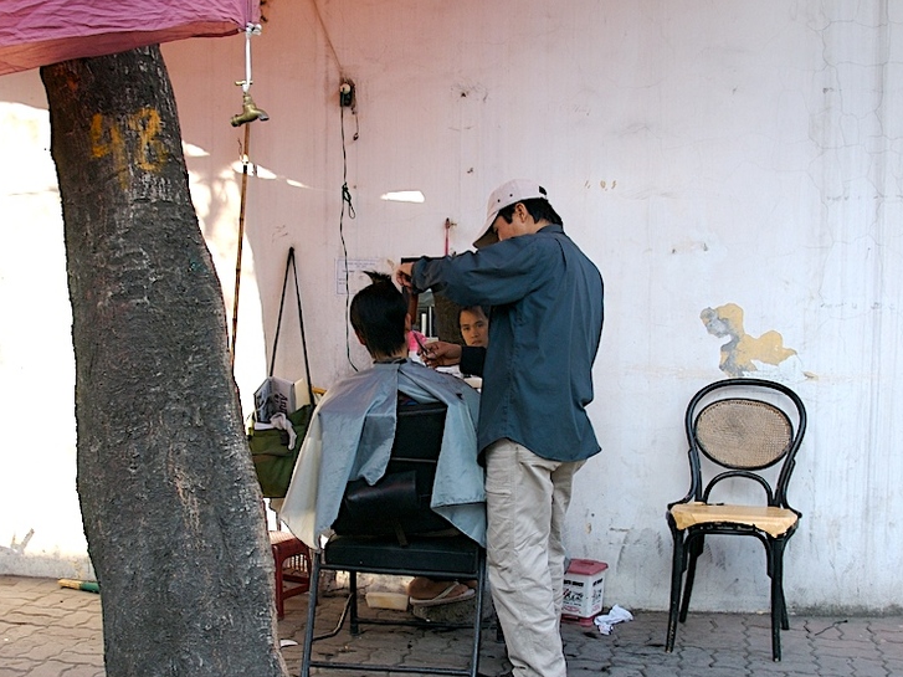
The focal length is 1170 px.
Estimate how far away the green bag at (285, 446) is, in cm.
476.2
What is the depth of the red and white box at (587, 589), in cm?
509.4
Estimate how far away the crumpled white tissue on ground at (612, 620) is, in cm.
509.8
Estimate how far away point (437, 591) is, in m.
5.199
